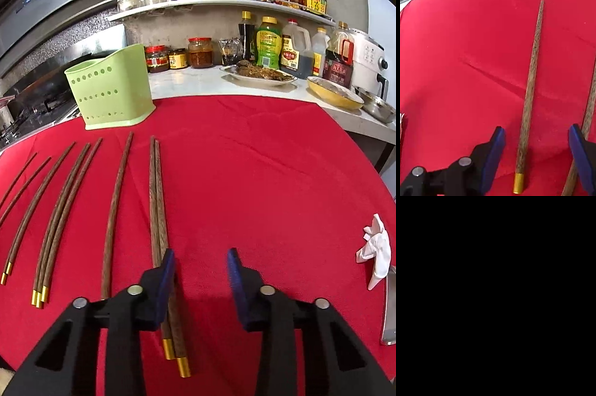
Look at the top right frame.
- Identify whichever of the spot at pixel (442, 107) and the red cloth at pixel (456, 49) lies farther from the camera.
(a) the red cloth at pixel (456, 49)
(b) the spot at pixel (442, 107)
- (a)
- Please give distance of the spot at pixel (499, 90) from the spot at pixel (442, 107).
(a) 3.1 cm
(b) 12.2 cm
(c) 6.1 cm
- (c)
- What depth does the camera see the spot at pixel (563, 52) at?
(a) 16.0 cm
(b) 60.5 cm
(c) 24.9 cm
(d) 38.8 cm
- (a)
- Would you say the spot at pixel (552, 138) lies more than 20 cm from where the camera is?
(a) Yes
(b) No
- (b)
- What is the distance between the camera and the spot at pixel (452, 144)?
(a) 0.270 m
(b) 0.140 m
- (b)
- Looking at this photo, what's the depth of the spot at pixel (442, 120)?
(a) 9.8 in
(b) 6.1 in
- (b)
